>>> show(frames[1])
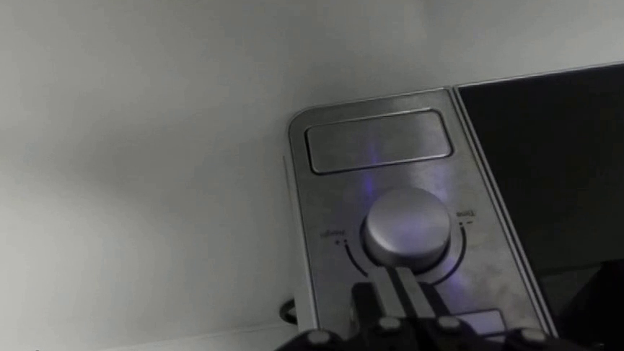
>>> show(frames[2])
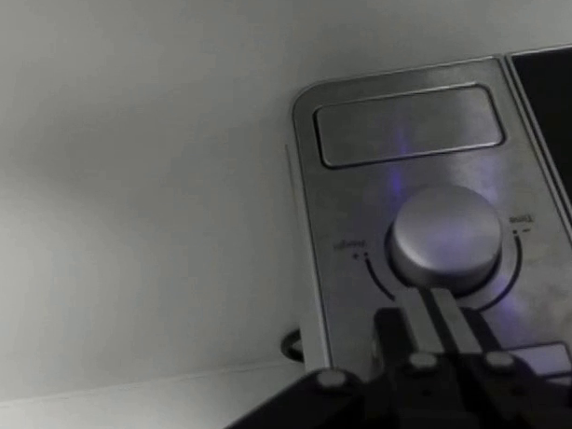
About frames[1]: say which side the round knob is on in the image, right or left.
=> right
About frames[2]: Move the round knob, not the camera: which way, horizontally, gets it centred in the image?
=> left
